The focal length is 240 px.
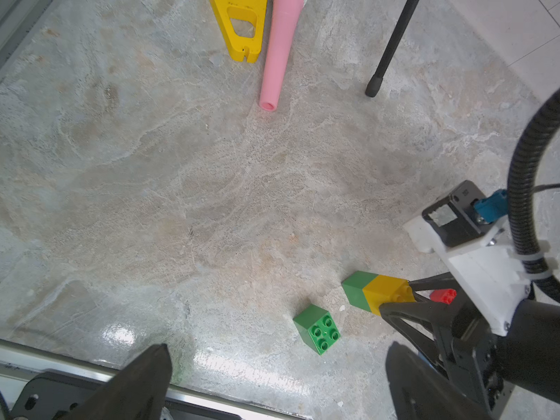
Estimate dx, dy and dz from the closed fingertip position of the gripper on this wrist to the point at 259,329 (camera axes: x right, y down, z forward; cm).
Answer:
(-2.2, 7.1, 16.4)

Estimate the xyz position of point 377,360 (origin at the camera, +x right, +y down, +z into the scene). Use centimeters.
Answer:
(13.0, 18.9, 30.6)

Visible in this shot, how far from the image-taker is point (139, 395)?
71 millimetres

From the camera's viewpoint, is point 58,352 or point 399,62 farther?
point 399,62

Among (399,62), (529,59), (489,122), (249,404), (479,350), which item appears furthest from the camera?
(529,59)

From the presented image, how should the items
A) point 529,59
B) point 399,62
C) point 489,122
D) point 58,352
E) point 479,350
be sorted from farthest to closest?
point 529,59 → point 489,122 → point 399,62 → point 58,352 → point 479,350

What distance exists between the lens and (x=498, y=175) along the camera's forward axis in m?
0.45

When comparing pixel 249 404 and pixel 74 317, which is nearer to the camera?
pixel 74 317

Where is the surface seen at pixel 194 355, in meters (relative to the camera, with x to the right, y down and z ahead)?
(-0.087, 0.138, 0.230)

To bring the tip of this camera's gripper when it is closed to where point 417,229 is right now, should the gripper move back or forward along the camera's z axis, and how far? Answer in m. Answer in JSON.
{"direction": "forward", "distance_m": 0.085}

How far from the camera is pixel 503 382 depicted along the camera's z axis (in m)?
0.16

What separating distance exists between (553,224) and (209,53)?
72.7 centimetres

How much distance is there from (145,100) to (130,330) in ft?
0.70

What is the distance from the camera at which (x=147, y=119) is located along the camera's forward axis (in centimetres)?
24.4

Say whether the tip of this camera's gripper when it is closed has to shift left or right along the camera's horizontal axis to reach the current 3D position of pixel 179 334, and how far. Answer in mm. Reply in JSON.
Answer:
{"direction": "left", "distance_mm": 100}

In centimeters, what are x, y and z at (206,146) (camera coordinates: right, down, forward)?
(-8.2, -6.5, 26.2)

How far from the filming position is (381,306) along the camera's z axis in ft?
0.79

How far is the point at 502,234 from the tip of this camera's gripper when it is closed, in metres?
0.17

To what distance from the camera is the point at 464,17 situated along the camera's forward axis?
0.48m

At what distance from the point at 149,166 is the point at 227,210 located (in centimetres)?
8.8

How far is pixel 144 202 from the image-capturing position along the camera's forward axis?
23.3 centimetres

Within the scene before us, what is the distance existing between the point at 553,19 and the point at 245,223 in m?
0.67

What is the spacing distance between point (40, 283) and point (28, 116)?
139 millimetres

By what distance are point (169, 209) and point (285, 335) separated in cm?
18.4

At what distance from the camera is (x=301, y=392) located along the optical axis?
0.867 feet

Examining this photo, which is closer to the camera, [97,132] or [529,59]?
[97,132]

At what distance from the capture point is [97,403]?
0.198 feet
